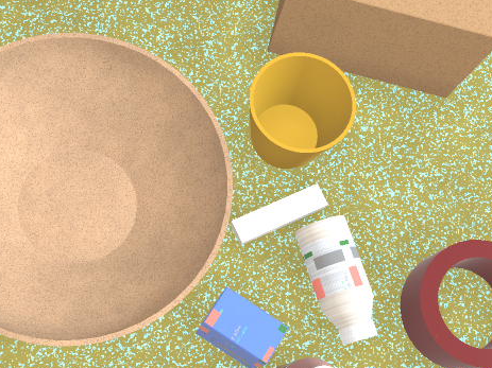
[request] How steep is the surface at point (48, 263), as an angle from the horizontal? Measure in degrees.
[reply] ~29 deg
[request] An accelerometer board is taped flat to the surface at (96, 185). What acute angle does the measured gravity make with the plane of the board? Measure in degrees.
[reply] ~90 deg
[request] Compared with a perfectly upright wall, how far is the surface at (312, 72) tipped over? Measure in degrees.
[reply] ~9 deg
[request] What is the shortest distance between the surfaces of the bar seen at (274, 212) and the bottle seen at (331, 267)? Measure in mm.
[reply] ~12 mm
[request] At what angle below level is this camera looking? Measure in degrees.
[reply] ~71 deg
